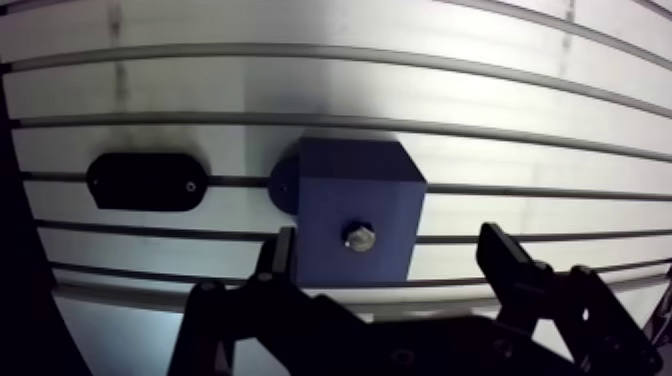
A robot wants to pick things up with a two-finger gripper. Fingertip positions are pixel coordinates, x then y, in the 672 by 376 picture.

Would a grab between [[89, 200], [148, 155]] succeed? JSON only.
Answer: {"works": false, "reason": "finger_hits_object"}

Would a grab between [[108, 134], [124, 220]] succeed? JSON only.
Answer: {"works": true}

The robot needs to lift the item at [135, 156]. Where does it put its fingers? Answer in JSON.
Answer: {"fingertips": [[134, 140], [147, 216]]}

